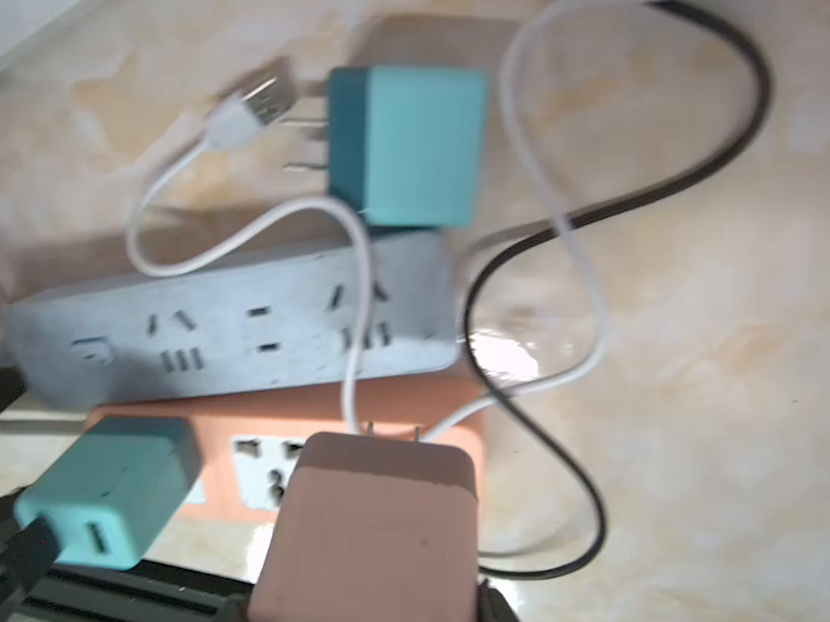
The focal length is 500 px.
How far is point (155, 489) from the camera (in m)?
0.170
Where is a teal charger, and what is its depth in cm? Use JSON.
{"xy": [115, 485], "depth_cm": 16.1}
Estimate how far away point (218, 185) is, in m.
0.185
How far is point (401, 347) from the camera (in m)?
0.168
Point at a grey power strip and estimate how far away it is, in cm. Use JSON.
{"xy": [244, 325], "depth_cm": 17.6}
